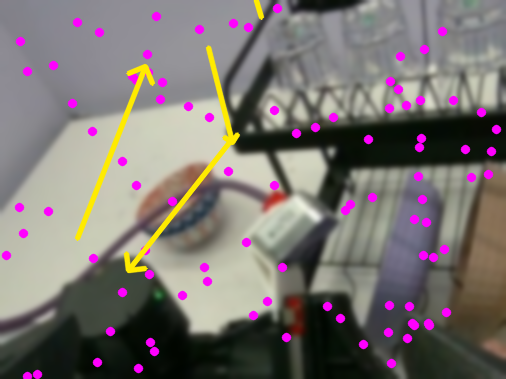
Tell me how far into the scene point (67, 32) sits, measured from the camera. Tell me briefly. It's 41 in away.
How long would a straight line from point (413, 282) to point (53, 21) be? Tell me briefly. Roughly 35 in in a straight line.
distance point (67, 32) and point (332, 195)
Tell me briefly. It's about 27 in.
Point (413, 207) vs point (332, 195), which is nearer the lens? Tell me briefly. That would be point (413, 207).
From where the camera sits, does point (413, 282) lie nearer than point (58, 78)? Yep
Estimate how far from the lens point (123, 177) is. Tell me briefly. I'd estimate 36 in.
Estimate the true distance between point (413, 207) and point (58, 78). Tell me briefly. I get 36 in.
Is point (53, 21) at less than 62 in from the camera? Yep
